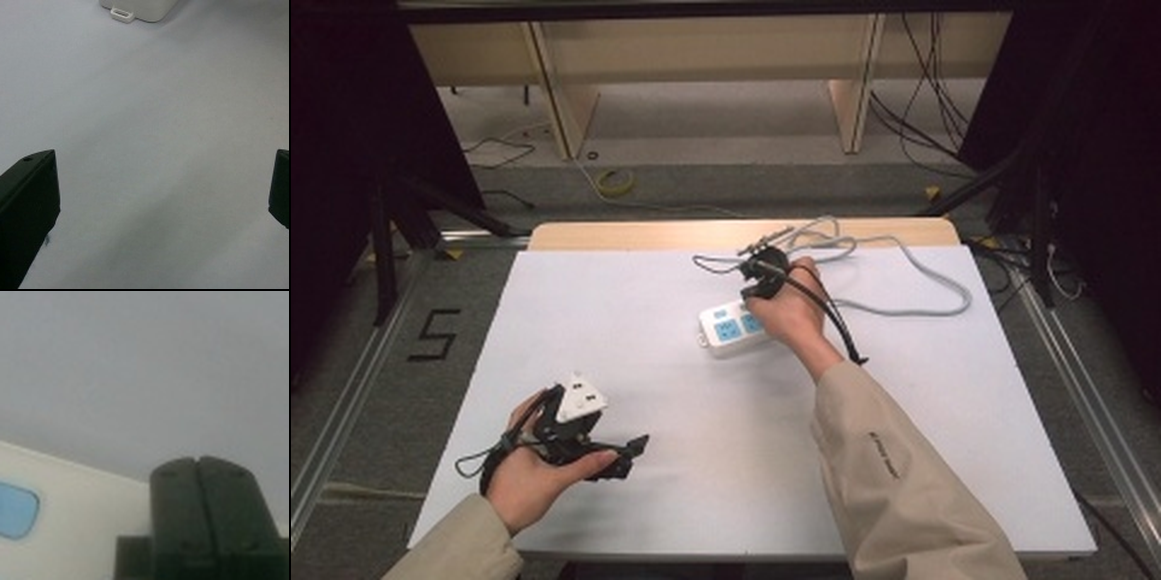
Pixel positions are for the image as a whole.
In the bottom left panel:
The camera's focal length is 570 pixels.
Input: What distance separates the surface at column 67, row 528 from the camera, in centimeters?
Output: The surface at column 67, row 528 sits about 12.4 centimeters away.
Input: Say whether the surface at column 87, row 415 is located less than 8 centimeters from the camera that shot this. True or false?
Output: False.
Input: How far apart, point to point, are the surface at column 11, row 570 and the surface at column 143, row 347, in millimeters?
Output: It comes to 87 millimeters.
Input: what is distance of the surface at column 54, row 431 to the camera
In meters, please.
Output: It's about 0.167 meters away.
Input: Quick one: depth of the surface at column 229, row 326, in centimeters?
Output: The depth is 18.3 centimeters.
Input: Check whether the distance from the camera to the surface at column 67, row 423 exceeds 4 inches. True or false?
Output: True.
